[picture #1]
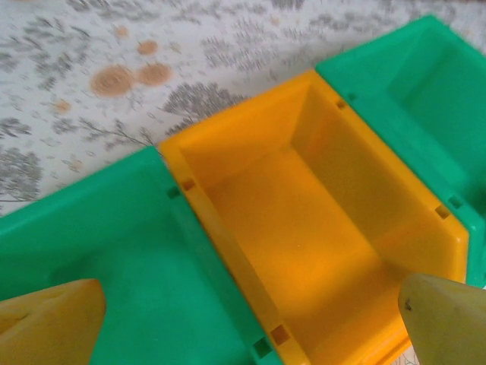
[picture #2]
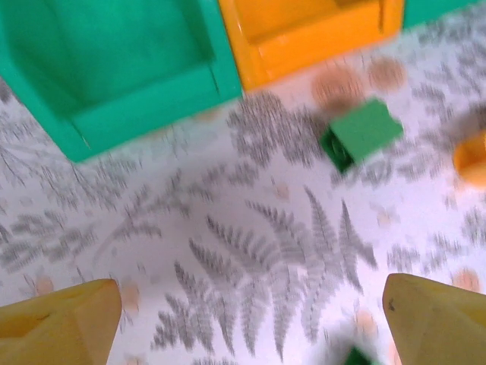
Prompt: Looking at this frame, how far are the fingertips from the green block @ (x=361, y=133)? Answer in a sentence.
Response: The Euclidean distance from the gripper fingertips to the green block @ (x=361, y=133) is 0.135 metres.

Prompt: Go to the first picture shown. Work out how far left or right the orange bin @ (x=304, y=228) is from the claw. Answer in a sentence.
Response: Seen from the wrist camera, the orange bin @ (x=304, y=228) is offset from the fingertips by 0.044 metres to the right.

